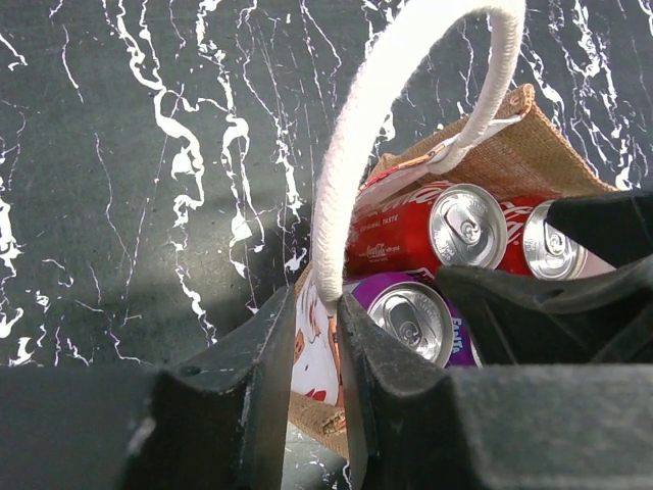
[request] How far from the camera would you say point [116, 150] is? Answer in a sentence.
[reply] It's roughly 27.1 centimeters from the lens.
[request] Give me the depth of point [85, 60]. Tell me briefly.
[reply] About 26.9 centimeters from the camera.
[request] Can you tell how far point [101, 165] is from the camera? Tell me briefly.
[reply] About 26.7 centimeters from the camera.
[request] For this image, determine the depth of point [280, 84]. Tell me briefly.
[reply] Around 31.7 centimeters.
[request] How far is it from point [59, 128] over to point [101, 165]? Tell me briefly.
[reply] 3.5 centimeters or so.
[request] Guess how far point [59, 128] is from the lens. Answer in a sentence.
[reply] It's roughly 26.0 centimeters from the lens.
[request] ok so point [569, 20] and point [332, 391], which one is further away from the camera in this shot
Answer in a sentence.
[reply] Point [569, 20] is farther.
